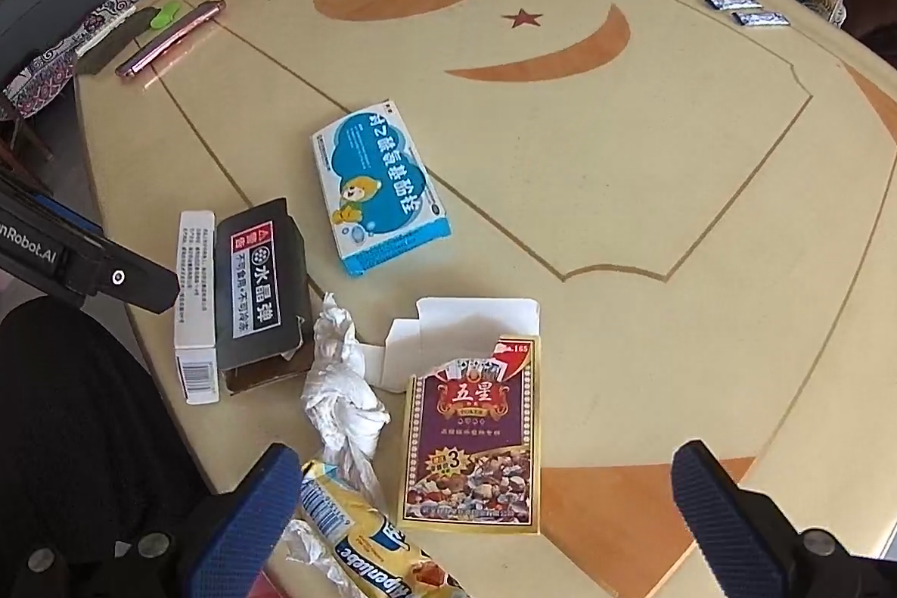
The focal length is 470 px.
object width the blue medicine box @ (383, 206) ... 6.1 centimeters
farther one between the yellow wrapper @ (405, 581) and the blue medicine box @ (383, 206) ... the blue medicine box
